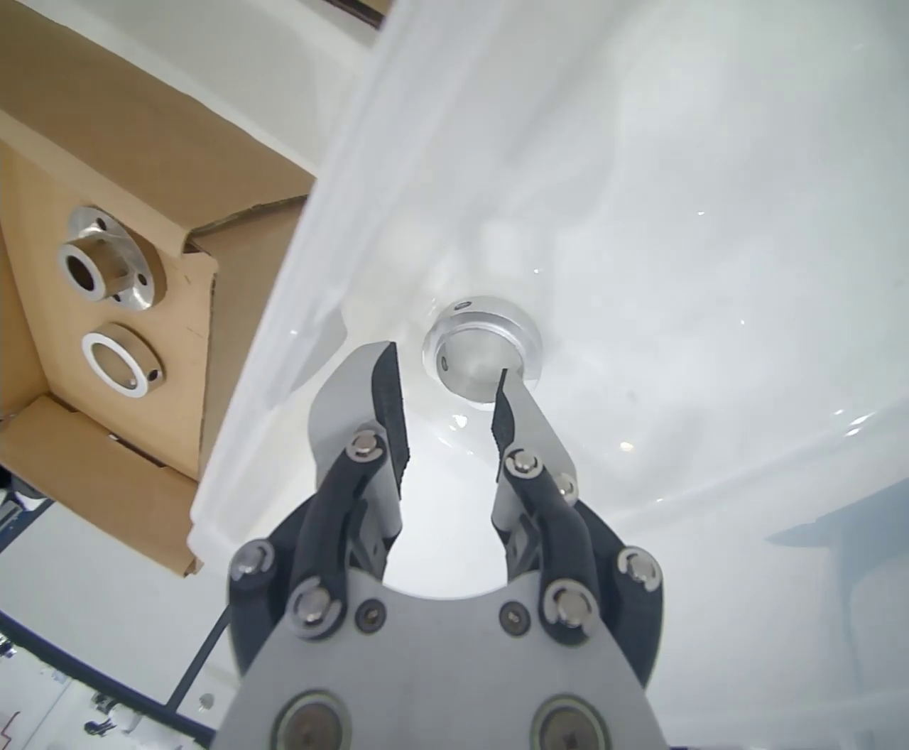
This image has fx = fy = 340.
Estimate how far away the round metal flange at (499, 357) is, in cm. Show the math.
Physical size ~ 5.0 cm
Edge pixels: (436, 320), (537, 380)
Apparent size = sqrt((537 - 436)**2 + (380 - 320)**2) = 117 px
Depth = focal length * physical size / apparent size = 340 * 5.0 / 117 = 14.5 cm
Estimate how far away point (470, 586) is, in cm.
30.0
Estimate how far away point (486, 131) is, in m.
0.106
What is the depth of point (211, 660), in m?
0.555
